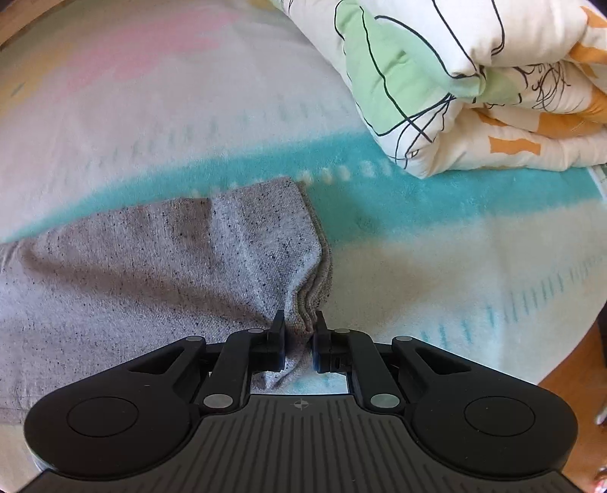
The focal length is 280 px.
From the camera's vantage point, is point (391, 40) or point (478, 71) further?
point (391, 40)

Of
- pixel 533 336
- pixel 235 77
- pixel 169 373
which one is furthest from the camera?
pixel 235 77

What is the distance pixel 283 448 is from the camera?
0.139 ft

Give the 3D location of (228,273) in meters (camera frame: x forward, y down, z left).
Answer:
(0.163, 0.015, 0.043)

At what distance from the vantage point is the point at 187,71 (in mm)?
272

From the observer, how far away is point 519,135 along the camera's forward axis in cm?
22.7

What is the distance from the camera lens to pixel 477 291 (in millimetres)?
202

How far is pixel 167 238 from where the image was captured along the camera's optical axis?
0.165 metres

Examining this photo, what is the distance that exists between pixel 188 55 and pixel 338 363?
0.387 m

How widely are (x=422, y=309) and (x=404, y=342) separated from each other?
12.3 centimetres

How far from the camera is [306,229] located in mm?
163

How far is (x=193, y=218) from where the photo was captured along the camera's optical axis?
0.171 m

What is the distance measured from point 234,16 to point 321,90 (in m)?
0.260

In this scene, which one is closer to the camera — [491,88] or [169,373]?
[169,373]

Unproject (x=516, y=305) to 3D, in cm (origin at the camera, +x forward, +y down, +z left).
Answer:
(20.1, 5.4, -20.1)

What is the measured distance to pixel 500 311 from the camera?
198mm

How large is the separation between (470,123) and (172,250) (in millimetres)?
271

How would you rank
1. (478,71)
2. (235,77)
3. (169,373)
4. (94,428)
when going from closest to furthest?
1. (94,428)
2. (169,373)
3. (478,71)
4. (235,77)

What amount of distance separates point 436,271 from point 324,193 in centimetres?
10.9

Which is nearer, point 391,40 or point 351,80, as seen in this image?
point 391,40

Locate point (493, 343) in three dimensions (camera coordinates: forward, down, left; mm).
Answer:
(188, 82, -164)

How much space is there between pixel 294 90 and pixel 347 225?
0.533ft

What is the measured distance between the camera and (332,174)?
0.740ft
